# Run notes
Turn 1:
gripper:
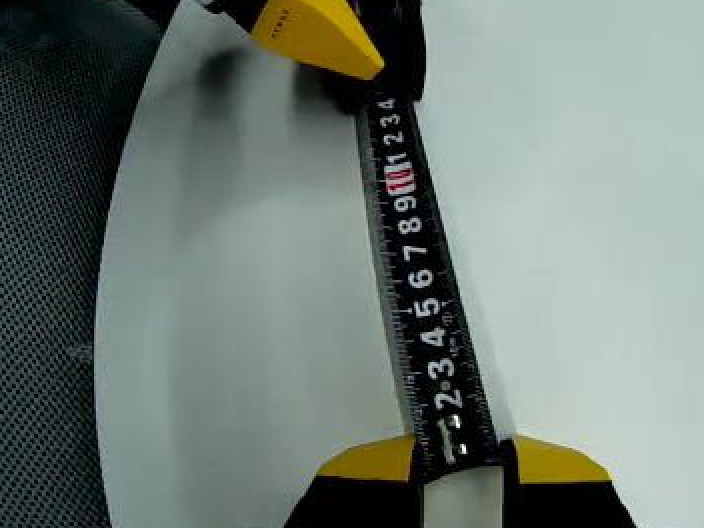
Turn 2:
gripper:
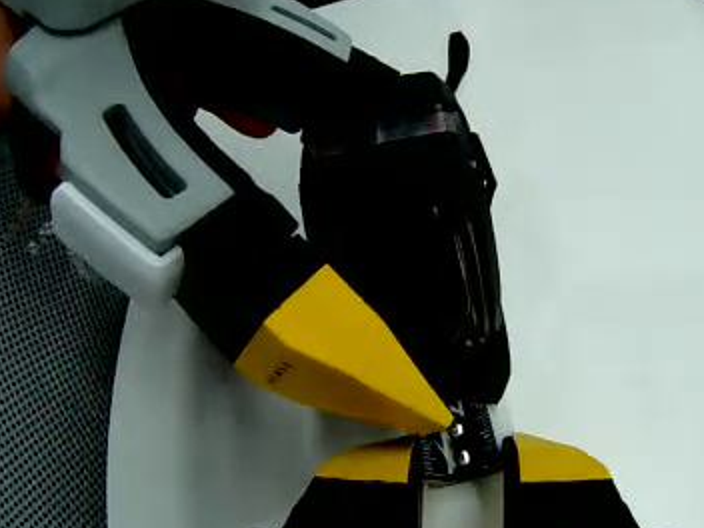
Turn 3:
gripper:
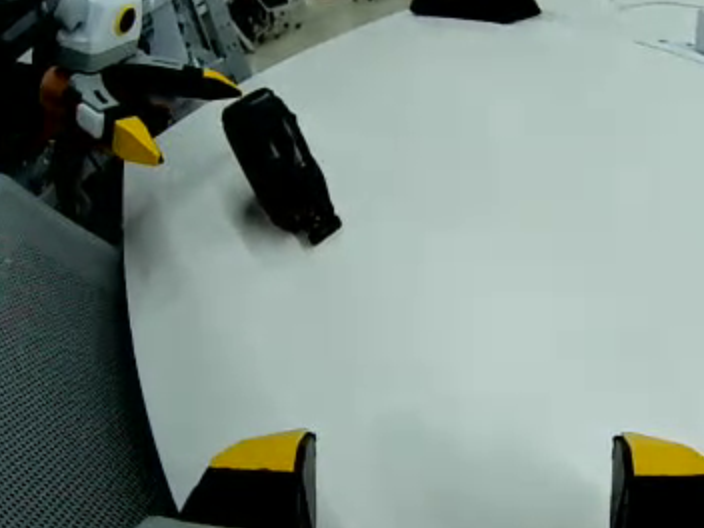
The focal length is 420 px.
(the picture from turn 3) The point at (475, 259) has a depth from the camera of 22.5 centimetres.
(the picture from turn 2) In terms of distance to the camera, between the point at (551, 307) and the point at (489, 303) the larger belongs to the point at (551, 307).
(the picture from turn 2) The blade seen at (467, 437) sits 11.8 centimetres from the camera.
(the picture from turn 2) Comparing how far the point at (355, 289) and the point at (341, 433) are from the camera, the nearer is the point at (355, 289).
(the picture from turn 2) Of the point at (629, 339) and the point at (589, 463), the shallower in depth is the point at (589, 463).
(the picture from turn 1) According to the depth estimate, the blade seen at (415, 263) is 12.6 centimetres from the camera.
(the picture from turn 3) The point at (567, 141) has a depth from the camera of 27.1 centimetres.
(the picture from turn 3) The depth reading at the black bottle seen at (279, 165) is 27.4 centimetres.
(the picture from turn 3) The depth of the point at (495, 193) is 25.6 centimetres.
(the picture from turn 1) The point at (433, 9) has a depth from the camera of 19.9 centimetres.
